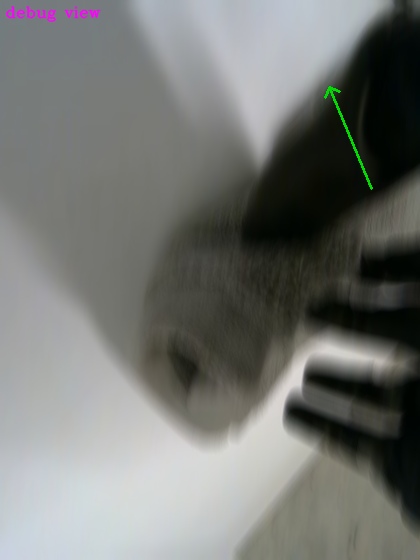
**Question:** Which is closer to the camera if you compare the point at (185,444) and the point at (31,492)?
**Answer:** The point at (31,492)

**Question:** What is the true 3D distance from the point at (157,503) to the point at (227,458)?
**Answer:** Around 8.3 cm

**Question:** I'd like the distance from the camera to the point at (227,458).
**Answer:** Around 36.3 cm

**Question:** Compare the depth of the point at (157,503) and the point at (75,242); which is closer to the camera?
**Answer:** The point at (75,242)

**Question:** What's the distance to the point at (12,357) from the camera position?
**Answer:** Around 17.7 cm

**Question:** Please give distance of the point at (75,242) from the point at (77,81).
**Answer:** Around 7.2 cm

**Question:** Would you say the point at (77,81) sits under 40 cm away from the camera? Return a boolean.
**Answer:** True

